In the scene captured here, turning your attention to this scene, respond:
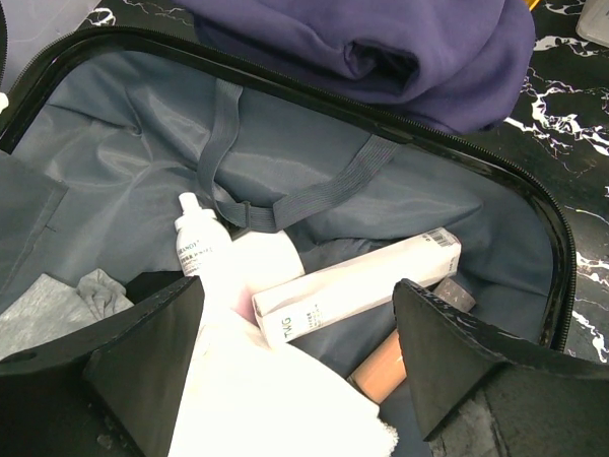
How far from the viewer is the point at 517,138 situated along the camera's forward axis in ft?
1.275

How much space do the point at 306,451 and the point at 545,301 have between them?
18.8 cm

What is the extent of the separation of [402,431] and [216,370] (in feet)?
0.482

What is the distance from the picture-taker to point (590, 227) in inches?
14.19

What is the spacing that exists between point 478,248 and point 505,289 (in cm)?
3.9

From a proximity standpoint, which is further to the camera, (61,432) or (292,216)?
(292,216)

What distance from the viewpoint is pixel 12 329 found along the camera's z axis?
317mm

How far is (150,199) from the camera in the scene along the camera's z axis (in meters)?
0.365

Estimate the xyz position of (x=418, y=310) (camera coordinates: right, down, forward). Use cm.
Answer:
(3.4, 2.5, 11.8)

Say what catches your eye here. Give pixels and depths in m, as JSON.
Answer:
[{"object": "white cloth", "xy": [270, 405], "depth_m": 0.275}, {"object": "long white box", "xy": [360, 283], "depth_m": 0.295}, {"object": "small white bottle", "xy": [200, 248], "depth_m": 0.309}, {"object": "peach tube", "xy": [381, 370], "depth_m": 0.306}]

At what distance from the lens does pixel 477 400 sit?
3.12 inches

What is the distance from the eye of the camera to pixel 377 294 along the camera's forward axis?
0.299 meters

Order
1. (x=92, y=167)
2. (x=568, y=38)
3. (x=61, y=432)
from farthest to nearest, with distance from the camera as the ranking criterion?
(x=568, y=38) → (x=92, y=167) → (x=61, y=432)

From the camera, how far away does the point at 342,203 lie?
0.317 m

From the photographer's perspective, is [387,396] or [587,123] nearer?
[387,396]

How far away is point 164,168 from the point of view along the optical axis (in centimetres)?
36.8

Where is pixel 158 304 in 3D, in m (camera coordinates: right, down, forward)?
(-0.041, 0.021, 0.111)

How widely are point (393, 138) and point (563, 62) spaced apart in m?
0.266
